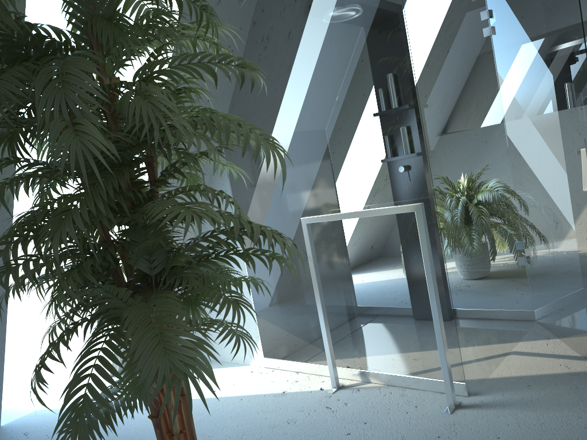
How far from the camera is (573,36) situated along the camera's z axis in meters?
1.91

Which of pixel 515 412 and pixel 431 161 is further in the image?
pixel 431 161

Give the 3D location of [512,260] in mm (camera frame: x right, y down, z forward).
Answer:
(1273, 238, 2951)

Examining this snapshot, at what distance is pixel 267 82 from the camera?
102 inches

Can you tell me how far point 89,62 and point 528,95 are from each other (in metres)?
2.06

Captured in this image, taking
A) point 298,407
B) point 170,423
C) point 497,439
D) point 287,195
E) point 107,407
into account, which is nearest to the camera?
point 107,407

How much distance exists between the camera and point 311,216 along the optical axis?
2394 millimetres

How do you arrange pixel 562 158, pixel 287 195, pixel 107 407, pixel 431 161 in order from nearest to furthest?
pixel 107 407 < pixel 562 158 < pixel 287 195 < pixel 431 161

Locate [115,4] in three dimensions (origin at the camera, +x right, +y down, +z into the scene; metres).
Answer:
(-0.53, -0.64, 1.51)

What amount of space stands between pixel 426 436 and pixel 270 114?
165 centimetres

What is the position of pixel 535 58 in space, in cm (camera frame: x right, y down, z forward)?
(109, -73, 228)

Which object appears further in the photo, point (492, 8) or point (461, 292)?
point (461, 292)

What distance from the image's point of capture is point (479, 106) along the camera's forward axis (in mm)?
2919

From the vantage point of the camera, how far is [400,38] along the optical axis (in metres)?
2.09

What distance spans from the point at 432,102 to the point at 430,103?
0.01 m

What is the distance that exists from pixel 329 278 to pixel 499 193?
116 cm

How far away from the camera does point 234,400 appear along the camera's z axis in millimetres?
2596

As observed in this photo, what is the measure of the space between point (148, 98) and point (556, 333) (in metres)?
2.41

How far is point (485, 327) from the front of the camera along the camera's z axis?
2970 mm

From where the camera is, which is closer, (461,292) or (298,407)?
(298,407)

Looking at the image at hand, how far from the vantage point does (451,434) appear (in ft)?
6.26

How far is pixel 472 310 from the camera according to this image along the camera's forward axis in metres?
3.16

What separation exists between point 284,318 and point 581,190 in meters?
1.58
